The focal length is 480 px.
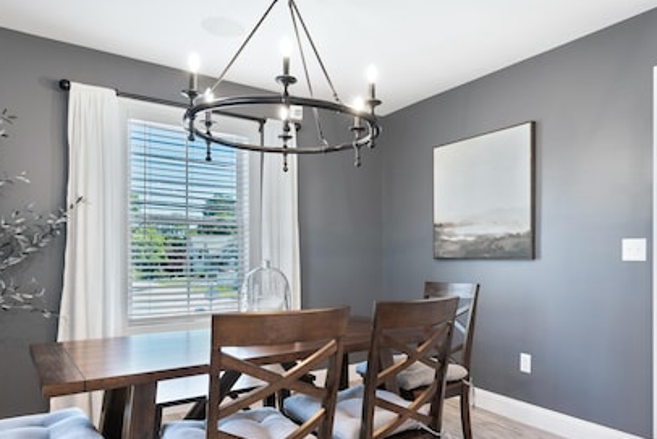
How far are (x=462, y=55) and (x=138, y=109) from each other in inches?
88.6

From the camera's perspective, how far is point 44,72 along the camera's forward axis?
10.4 feet

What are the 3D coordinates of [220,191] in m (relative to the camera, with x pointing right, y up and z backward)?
(-0.81, 0.20, -3.75)

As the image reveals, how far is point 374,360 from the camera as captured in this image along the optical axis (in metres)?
1.53

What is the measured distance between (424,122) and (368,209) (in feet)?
3.04

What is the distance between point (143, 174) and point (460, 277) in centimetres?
247

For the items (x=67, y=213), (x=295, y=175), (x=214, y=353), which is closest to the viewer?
(x=214, y=353)

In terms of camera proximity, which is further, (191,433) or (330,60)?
(330,60)

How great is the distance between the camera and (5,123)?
3026 mm

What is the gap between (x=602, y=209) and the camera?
279 centimetres

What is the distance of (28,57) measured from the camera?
312 cm

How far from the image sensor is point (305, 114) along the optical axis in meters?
4.10

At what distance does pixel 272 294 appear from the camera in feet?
9.38

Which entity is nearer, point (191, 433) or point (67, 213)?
point (191, 433)

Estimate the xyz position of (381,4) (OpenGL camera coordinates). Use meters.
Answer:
(0.29, 1.15, -2.67)

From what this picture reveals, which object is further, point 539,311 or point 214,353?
point 539,311

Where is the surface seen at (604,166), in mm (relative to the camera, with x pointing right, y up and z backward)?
(1646, 312, -2806)

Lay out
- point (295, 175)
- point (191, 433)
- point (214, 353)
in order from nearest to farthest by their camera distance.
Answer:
point (214, 353) → point (191, 433) → point (295, 175)

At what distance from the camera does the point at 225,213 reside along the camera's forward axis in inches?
147

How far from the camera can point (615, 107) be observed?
9.08ft

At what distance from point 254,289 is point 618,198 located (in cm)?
215

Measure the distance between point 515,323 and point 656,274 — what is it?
101cm

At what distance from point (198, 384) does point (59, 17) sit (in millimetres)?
2211
